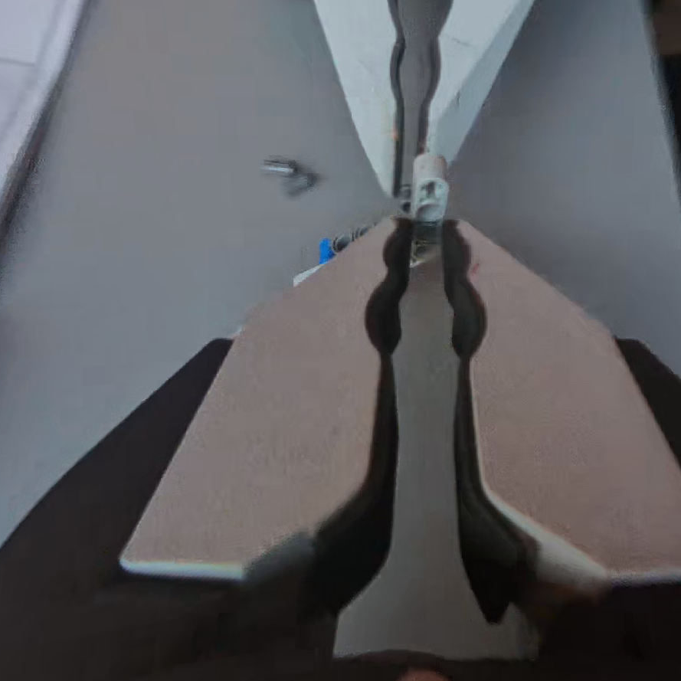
[request] Compare pixel [575, 99] with pixel [135, 391]: which one is closer to the camera?
Options: pixel [135, 391] | pixel [575, 99]
[reply] pixel [135, 391]
[request] Compare pixel [105, 174] with pixel [267, 548]: which one is closer to the camera?
Options: pixel [267, 548] | pixel [105, 174]
[reply] pixel [267, 548]
[request] Compare pixel [178, 379] with pixel [407, 241]: which one is closer to the camera?
Options: pixel [407, 241] | pixel [178, 379]
[reply] pixel [178, 379]
[request] Give an estimate of the distance between pixel [178, 379] and pixel [407, 241].
Options: 5.6cm | 11.4cm
[reply] 5.6cm
[request] Where along the depth axis is pixel [631, 275], counting from the camera?
Options: 21.5cm | 5.0cm | 10.4cm | 44.5cm
[reply] 21.5cm
[request] How far is pixel [631, 275] away from pixel [135, 391]?
Options: 11.8cm | 24.8cm | 8.1cm | 17.1cm
[reply] 17.1cm
[request] Between pixel [105, 174] and pixel [575, 99], what's the distance?
Options: 27.6cm | 18.2cm | 12.1cm | 8.0cm
[reply] 18.2cm
